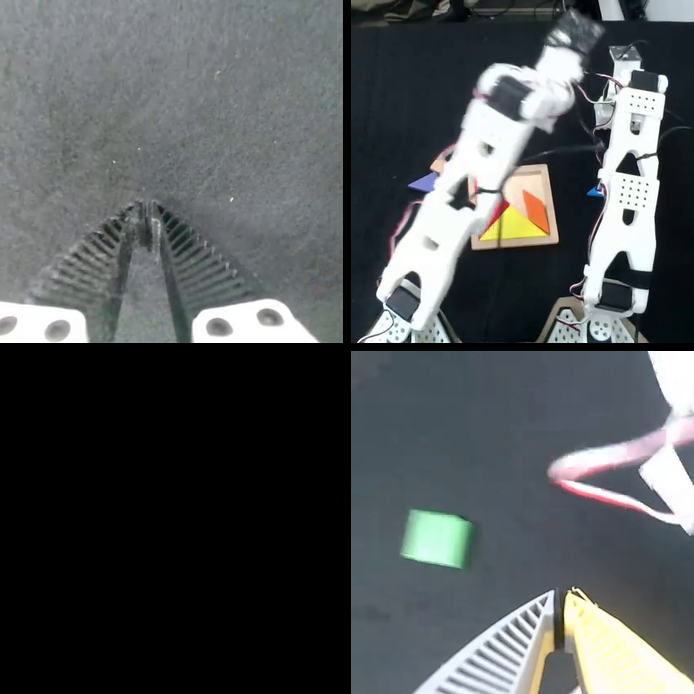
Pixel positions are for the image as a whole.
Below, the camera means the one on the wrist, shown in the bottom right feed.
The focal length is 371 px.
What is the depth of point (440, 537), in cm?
26.8
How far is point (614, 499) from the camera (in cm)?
26.7
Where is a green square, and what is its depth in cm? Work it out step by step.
Location: (436, 539)
Endpoints: (404, 532), (470, 544)
Size in the image = sqrt((470 - 404)^2 + (544 - 532)^2) = 67 px
True size: about 5.1 cm
Depth = focal length * true size / size in the image = 371 * 5.1 / 67 = 28.2 cm
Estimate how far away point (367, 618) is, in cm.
26.8
